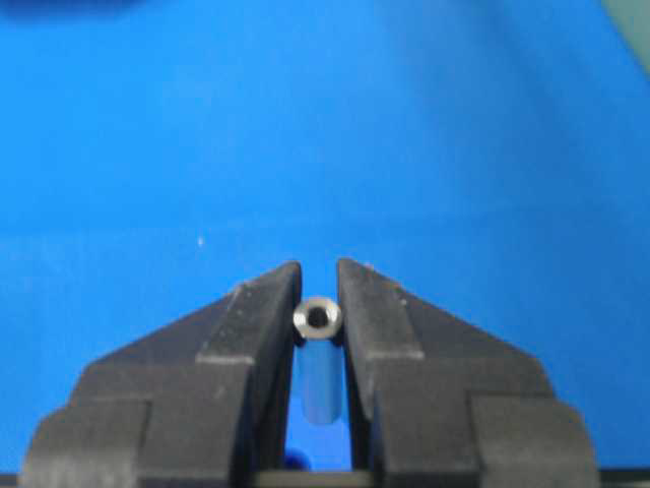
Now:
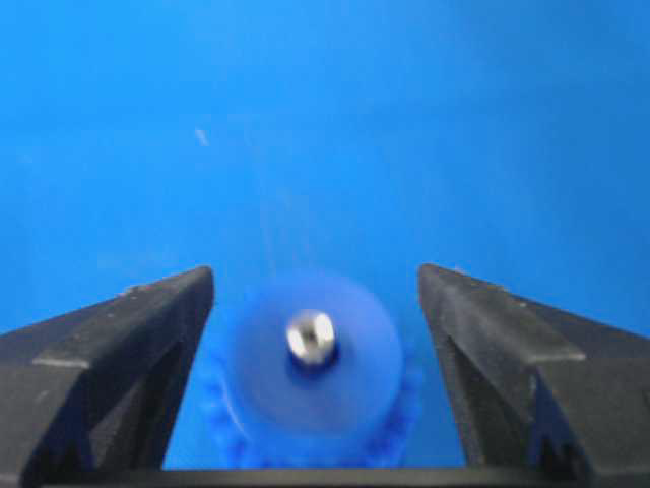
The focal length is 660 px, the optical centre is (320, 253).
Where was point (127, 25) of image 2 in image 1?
[137, 127]
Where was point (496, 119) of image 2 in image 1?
[458, 233]
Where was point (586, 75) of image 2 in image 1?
[542, 194]
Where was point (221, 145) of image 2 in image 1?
[214, 248]
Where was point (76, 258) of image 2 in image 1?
[80, 349]
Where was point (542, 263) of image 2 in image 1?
hidden
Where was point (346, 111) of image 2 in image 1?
[326, 219]
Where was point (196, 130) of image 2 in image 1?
[192, 232]
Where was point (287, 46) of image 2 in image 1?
[279, 153]
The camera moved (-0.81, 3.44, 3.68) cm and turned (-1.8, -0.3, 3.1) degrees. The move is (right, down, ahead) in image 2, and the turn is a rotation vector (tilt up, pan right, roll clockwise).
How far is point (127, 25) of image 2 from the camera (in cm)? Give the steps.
Match in image 1: (137, 127)
Lens distortion: small
Without the rotation = (137, 127) rotated by (1.8, 0.3, -3.1) degrees = (132, 116)
Disparity in y = 116 - 25 = 91 px
Pixels from centre = 116 - 253 = -137 px
Depth = (focal length * move down - pixels from centre * move ahead) / disparity = (660 * 3.44 - (-137) * 3.68) / 91 = (2270.4 - (-504.16)) / 91 = 2774.56 / 91 = 30.5 cm
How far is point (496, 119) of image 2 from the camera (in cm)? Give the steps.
Match in image 1: (458, 233)
Lens distortion: small
Without the rotation = (458, 233) rotated by (1.8, 0.3, -3.1) degrees = (460, 205)
Disparity in y = 205 - 119 = 86 px
Pixels from centre = 205 - 253 = -48 px
Depth = (focal length * move down - pixels from centre * move ahead) / disparity = (660 * 3.44 - (-48) * 3.68) / 86 = (2270.4 - (-176.64)) / 86 = 2447.04 / 86 = 28.5 cm
